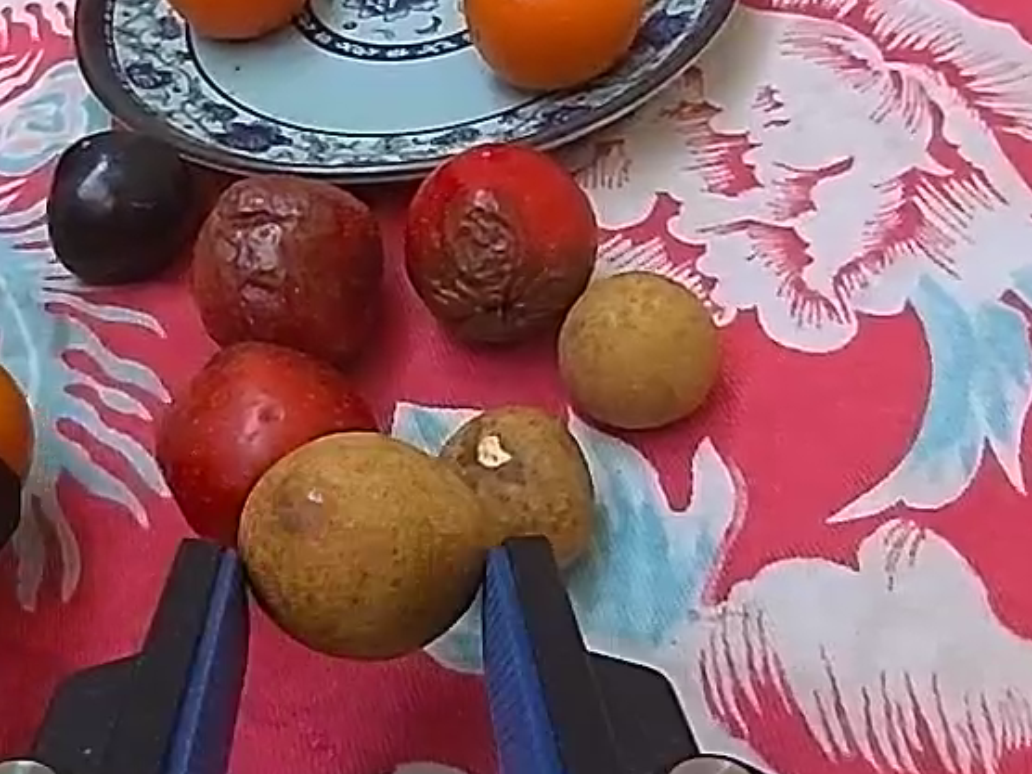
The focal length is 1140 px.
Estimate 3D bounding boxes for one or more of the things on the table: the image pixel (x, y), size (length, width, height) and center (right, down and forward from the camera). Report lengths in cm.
- red fruit: [500, 240]; [2.9, 2.3, 2.8]; [-0.2, -1.9, 18.0] cm

